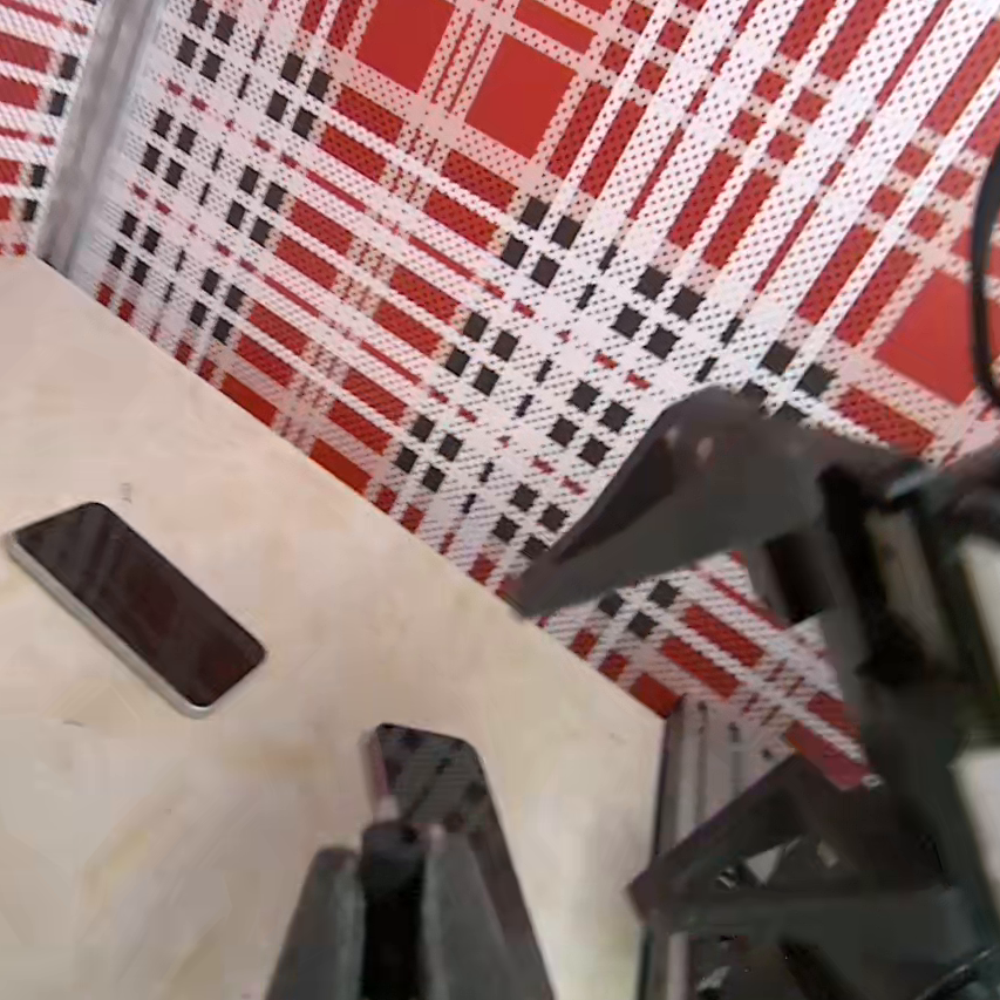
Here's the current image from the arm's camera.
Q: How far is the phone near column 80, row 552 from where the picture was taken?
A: ~45.6 cm
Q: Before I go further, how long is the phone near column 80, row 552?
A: ~14.6 cm
